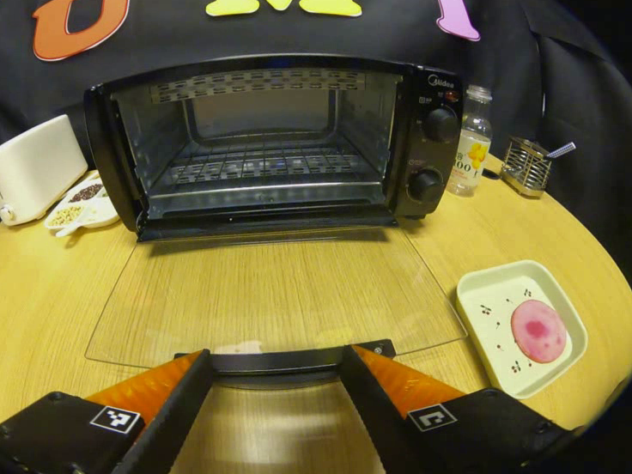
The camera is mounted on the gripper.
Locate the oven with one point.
[273, 140]
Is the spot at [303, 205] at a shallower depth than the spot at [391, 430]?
No
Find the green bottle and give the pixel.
No green bottle visible
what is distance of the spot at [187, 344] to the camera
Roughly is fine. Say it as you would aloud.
Seventeen centimetres
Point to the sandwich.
Not in view
